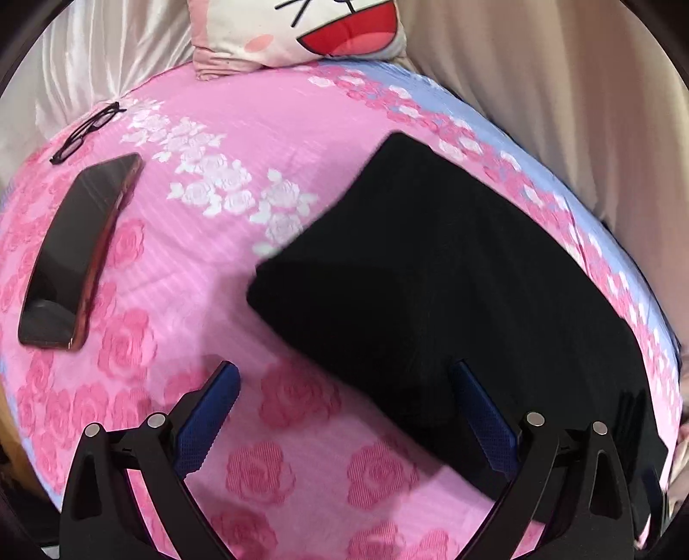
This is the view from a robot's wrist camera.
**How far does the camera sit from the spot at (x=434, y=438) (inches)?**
Approx. 4.4 inches.

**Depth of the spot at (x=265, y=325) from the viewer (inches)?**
Approx. 5.1 inches.

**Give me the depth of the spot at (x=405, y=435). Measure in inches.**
Approx. 4.7 inches.

